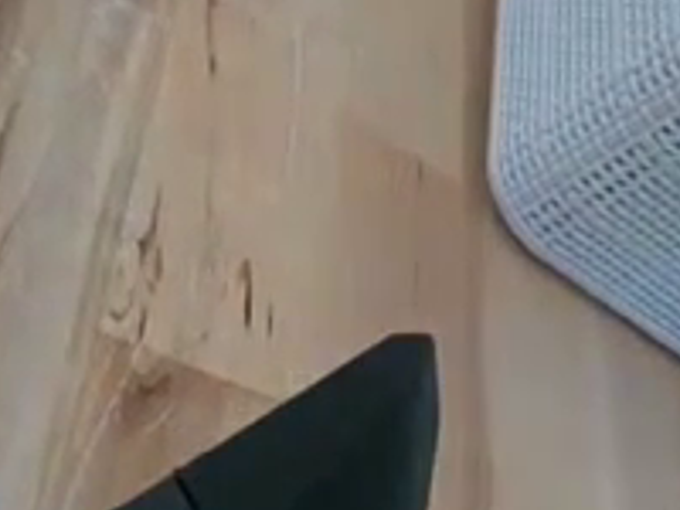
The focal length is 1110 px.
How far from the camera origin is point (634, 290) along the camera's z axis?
29.0 centimetres

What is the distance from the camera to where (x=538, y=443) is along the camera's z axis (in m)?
0.259

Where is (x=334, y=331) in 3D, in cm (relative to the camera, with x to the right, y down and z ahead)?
(0.0, 1.6, 23.4)

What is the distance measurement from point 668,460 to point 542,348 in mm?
51

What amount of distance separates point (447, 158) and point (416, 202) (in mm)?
22

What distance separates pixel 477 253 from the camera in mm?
277

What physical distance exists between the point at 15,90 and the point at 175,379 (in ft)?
0.196

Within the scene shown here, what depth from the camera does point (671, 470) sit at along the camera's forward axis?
11.35 inches

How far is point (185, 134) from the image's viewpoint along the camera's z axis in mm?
233

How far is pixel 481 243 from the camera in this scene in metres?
0.279

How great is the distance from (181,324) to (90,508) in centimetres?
4.0

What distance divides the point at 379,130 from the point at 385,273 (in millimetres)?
40

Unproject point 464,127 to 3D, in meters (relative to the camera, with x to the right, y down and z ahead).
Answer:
(0.034, -0.034, 0.296)

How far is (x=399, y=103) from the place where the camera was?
0.929ft

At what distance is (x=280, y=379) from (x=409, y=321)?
41mm

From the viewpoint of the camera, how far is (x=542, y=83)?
0.281m

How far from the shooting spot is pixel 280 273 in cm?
23.2

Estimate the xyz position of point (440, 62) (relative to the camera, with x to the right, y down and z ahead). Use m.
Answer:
(0.028, -0.053, 0.302)
